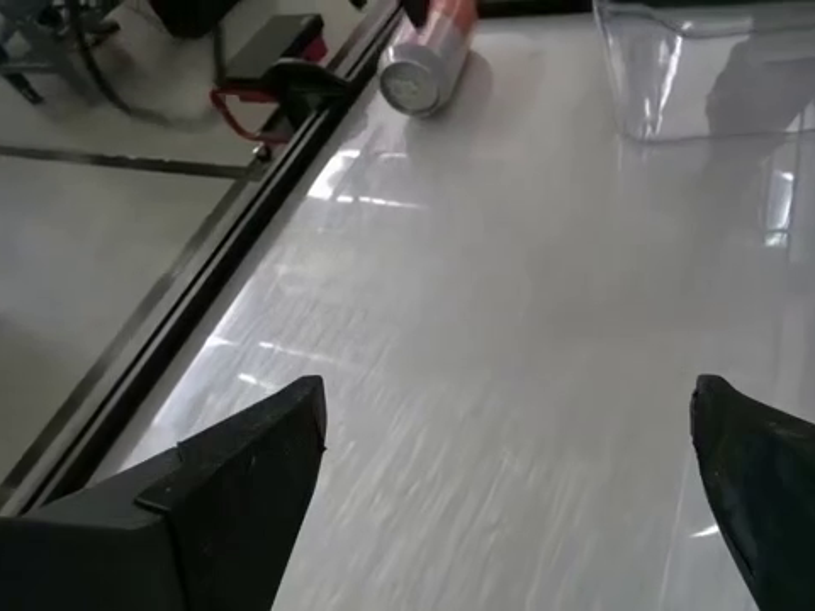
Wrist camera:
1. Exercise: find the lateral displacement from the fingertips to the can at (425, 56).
Roughly 4.1 centimeters left for the can at (425, 56).
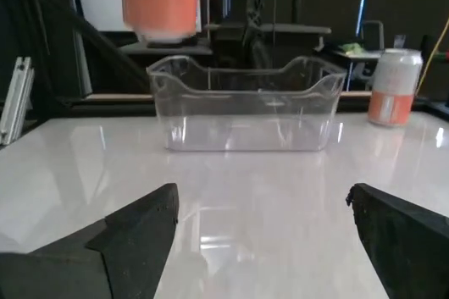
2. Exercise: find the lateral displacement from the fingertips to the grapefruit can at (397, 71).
Roughly 23.3 centimeters right for the grapefruit can at (397, 71).
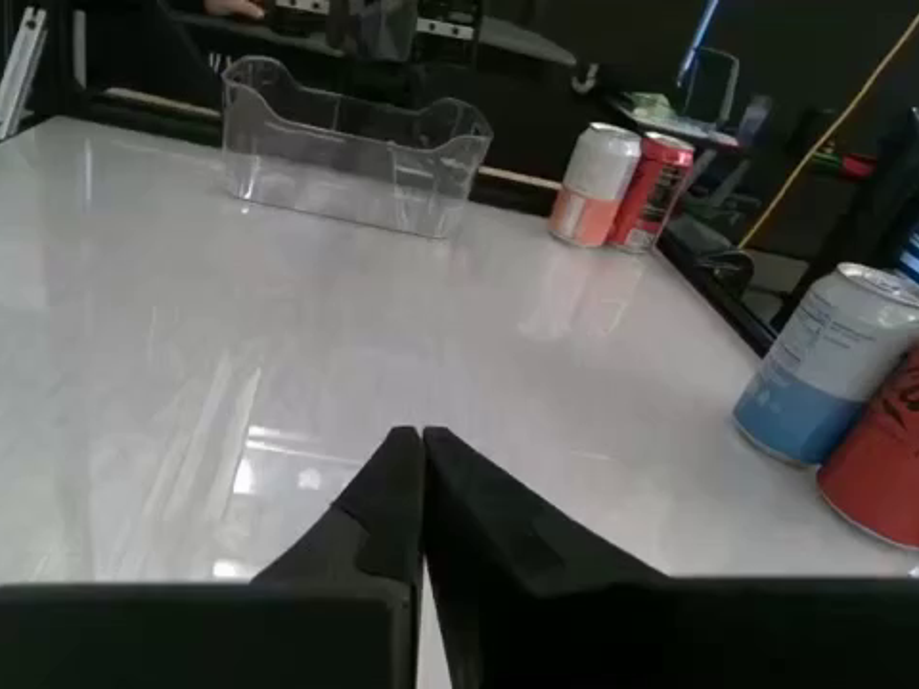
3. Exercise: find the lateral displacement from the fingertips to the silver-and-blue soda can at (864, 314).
Roughly 27.3 centimeters right for the silver-and-blue soda can at (864, 314).
